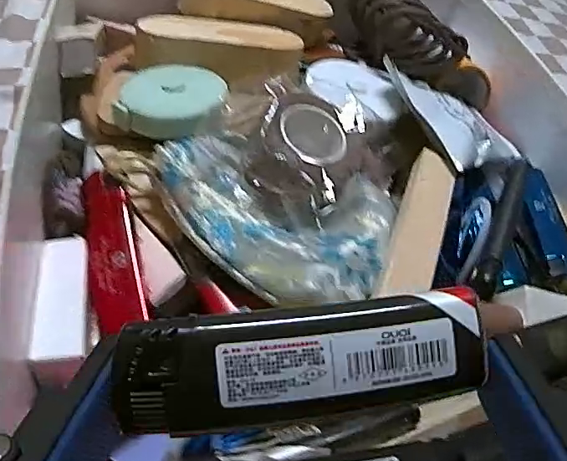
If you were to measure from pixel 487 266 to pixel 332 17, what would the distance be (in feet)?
0.670

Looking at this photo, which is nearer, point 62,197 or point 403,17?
point 62,197

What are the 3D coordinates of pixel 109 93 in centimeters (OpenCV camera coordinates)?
(-8.4, -6.5, 23.1)

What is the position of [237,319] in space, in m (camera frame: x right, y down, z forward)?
(-0.009, 0.018, 0.104)

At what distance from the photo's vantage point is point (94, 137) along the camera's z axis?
0.230 metres

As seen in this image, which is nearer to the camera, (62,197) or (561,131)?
(62,197)

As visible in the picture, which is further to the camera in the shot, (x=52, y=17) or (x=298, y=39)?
(x=298, y=39)

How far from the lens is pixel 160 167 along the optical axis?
19.5cm

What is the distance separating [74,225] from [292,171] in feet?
0.302

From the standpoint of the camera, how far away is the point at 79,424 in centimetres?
8.2

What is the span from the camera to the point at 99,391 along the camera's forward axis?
0.300 feet

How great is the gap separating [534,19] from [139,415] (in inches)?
26.37

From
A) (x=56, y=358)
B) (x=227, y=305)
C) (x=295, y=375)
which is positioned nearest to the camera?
(x=295, y=375)

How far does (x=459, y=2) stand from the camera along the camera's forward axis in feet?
1.055

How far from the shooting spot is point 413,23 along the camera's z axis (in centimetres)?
25.7

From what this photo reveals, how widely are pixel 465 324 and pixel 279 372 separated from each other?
4.1cm

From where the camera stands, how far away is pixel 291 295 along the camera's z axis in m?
0.173

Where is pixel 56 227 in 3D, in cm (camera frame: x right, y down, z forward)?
(-9.4, 0.0, 19.9)

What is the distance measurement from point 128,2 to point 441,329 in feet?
0.885

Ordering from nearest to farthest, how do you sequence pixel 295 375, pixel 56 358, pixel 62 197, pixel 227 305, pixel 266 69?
pixel 295 375, pixel 56 358, pixel 227 305, pixel 62 197, pixel 266 69

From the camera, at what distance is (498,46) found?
29.0cm

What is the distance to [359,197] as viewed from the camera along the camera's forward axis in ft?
0.671

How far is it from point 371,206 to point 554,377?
0.100 m
